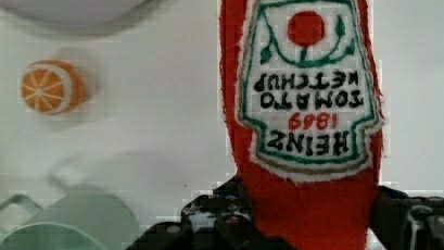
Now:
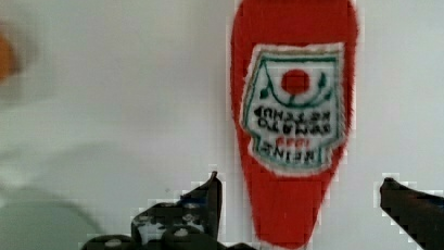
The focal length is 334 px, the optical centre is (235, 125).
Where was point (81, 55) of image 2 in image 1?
[134, 65]
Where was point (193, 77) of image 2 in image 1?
[211, 80]
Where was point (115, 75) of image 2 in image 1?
[158, 79]
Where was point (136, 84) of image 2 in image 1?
[172, 85]
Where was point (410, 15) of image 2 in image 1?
hidden
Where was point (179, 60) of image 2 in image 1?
[201, 68]
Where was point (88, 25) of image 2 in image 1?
[138, 43]
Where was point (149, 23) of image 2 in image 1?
[180, 42]
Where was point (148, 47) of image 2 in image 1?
[180, 59]
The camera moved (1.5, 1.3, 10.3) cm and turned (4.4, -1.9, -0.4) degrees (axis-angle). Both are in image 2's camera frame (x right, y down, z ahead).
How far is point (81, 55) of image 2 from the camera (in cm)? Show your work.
Match in image 1: (134, 65)
Lens distortion: small
Without the rotation = (134, 65) rotated by (-4.4, 1.9, 0.4) degrees = (147, 91)
Shift in x = 147 − 81 = 66 px
Pixels from centre = 147 − 235 = -88 px
Depth = (focal length × move right − pixels from centre × move ahead) ÷ shift = (334 × 1.5 − (-88) × 10.3) ÷ 66 = (501 − (-906.4)) ÷ 66 = 1407.4 ÷ 66 = 21.3 cm
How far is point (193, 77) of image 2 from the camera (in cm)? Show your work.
Match in image 1: (211, 80)
Lens distortion: small
Without the rotation = (211, 80) rotated by (-4.4, 1.9, 0.4) degrees = (222, 106)
Shift in x = 222 − 193 = 29 px
Pixels from centre = 222 − 235 = -13 px
Depth = (focal length × move right − pixels from centre × move ahead) ÷ shift = (334 × 1.5 − (-13) × 10.3) ÷ 29 = (501 − (-133.9)) ÷ 29 = 634.9 ÷ 29 = 21.9 cm
